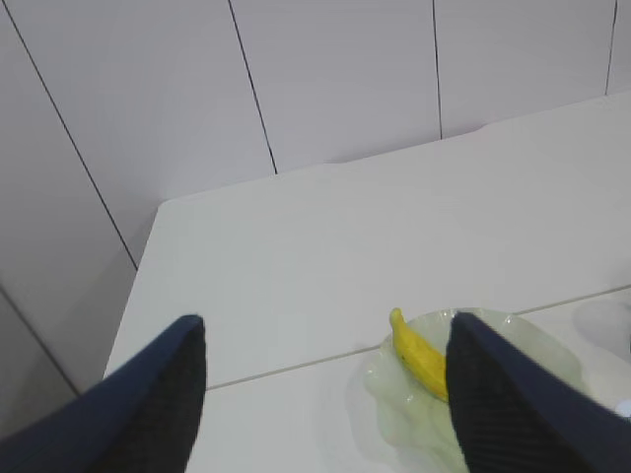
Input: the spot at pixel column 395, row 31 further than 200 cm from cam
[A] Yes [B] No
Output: [B]
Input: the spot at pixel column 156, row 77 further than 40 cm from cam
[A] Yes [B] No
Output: [A]
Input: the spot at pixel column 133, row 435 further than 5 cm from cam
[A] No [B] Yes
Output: [B]
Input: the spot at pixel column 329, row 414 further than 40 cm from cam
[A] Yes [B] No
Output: [A]
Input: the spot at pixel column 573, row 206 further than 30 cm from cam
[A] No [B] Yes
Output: [B]
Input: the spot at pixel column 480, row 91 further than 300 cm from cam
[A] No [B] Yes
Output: [A]
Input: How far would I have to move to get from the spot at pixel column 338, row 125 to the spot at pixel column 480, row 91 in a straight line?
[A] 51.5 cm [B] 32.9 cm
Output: [B]
